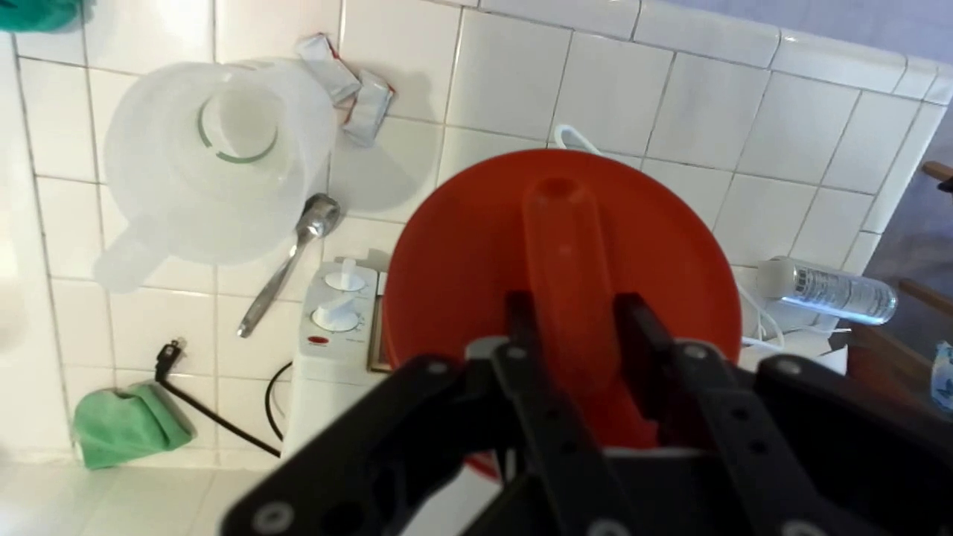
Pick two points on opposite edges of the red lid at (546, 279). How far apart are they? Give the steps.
Real span ≈ 11.4 cm
Edges: (406, 227), (738, 351)
Span in the image = √((738 − 406)² + (351 − 227)²) = 354 px
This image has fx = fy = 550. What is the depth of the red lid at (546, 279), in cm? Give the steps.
Distance = focal length × real span ÷ span in the image = 550 × 11.4 ÷ 354 = 17.7 cm
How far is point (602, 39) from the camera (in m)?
0.544
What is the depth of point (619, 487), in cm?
7.7
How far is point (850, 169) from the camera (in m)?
0.634
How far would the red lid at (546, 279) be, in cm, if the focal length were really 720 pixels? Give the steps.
Distance = focal length × real span ÷ span in the image = 720 × 11.4 ÷ 354 = 23.2 cm
